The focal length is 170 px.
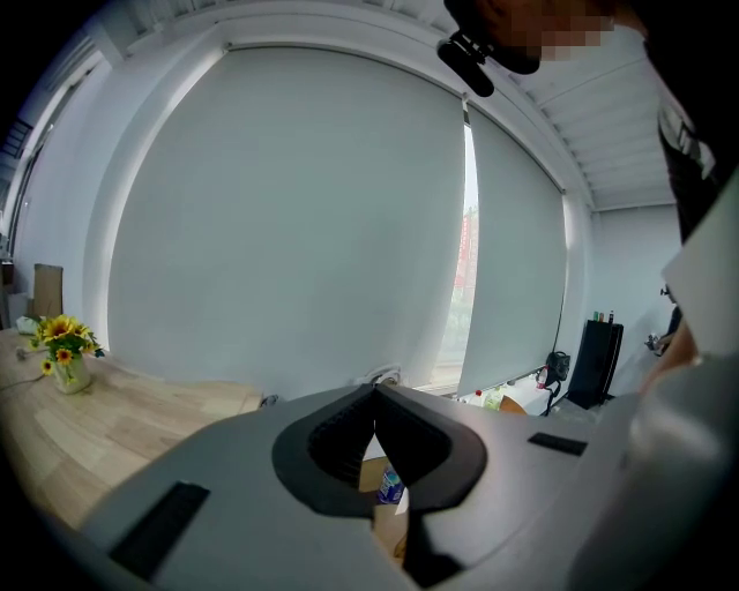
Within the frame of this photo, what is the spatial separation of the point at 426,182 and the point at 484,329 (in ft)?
2.795

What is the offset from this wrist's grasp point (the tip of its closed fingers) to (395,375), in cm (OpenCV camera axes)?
(10.4, 32.9, 70.8)

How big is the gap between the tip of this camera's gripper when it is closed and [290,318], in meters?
0.607

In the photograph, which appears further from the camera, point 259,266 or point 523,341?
point 523,341

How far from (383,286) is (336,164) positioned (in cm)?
56.0

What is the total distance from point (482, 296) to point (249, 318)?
1.104m

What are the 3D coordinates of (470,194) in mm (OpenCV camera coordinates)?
(555, -594, 831)

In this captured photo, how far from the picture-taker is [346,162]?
2.048 ft

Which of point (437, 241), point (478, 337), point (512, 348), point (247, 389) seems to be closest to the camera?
point (247, 389)

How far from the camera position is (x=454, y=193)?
80.6 cm

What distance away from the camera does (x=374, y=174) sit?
2.186 ft

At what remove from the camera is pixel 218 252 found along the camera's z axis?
51.2 centimetres

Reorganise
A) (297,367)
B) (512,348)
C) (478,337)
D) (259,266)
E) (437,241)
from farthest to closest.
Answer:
(512,348) → (478,337) → (437,241) → (297,367) → (259,266)

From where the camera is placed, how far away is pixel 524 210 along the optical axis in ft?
3.247

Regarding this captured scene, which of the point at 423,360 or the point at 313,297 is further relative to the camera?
the point at 423,360

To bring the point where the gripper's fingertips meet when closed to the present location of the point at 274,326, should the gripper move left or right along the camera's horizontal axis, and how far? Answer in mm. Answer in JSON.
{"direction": "left", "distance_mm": 382}

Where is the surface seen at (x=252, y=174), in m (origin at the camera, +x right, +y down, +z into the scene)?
(-0.471, -0.485, 0.516)

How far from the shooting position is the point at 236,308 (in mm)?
553

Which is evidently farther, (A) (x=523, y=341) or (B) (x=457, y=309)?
(A) (x=523, y=341)

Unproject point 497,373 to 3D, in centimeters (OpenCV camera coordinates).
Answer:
(84.9, 51.3, 99.3)

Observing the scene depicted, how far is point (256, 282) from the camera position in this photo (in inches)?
22.51

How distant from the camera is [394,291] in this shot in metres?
0.754

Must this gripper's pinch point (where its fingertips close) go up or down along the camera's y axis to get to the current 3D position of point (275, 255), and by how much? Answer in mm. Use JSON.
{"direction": "up", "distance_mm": 212}

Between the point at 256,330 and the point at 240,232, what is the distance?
37.4 cm

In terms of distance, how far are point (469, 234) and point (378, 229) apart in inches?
20.74

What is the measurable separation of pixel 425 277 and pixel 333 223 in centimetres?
47.5

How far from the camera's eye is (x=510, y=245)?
3.074 feet
